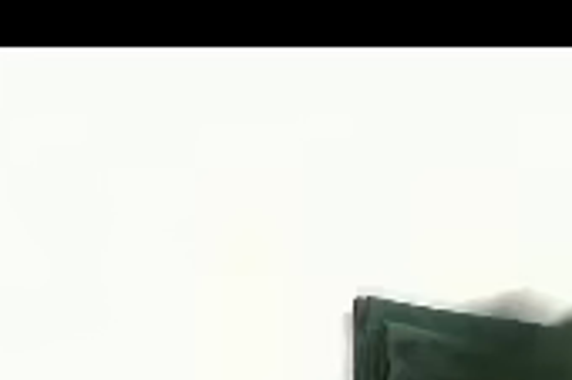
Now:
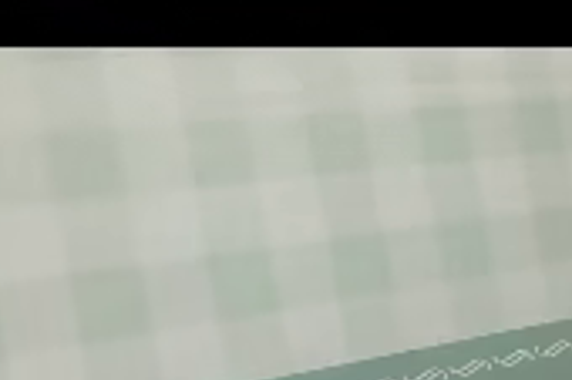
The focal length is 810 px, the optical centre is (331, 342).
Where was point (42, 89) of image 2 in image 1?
out of view
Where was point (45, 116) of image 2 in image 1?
out of view
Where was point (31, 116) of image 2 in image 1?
out of view
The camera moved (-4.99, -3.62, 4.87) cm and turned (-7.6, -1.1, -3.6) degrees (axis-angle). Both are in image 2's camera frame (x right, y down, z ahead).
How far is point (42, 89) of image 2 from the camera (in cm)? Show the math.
In image 1: out of view, so can't triangulate
Depth by eye ≈ 43.9 cm
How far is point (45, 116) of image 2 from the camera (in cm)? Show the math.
In image 1: out of view, so can't triangulate
Depth by eye ≈ 43.8 cm
